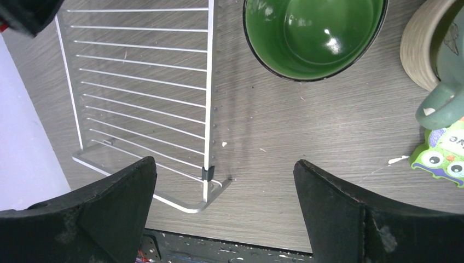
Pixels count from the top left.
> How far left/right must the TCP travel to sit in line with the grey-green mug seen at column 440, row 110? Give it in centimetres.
right 12.5 cm
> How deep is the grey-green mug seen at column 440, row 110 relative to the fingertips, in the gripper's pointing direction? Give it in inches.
0.6 in
